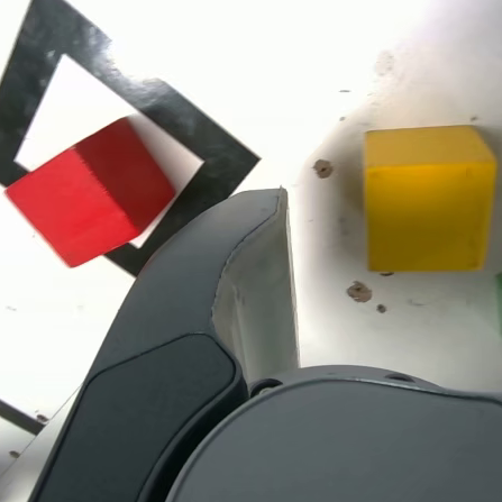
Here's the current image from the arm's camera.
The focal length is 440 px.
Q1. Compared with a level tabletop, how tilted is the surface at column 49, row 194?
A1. 1°

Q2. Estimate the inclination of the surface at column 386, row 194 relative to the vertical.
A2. 87°

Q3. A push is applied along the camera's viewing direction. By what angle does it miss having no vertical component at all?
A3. 55°

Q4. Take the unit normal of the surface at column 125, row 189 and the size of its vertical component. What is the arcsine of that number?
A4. 0°

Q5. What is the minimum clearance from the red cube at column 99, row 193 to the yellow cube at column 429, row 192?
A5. 3.3in

